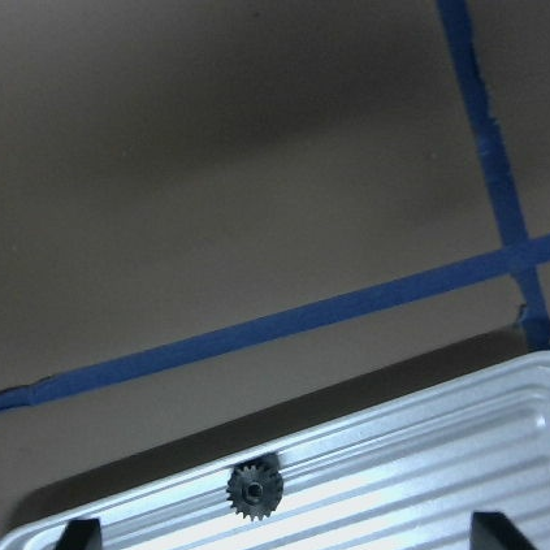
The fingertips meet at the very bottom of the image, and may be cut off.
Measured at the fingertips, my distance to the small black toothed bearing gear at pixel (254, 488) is 0.074 meters.
